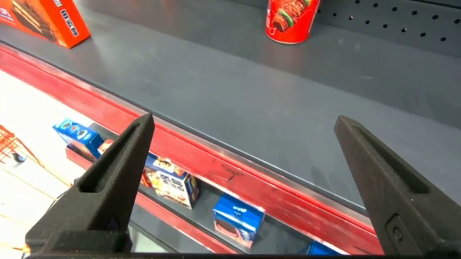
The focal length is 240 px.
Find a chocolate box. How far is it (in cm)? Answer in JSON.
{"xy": [239, 219], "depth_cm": 48.3}
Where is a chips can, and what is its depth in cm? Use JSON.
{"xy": [290, 13], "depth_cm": 34.2}
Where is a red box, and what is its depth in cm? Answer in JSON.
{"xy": [48, 18], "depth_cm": 32.4}
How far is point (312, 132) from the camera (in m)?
0.279
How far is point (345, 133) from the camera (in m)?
0.114
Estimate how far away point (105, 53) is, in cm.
35.5
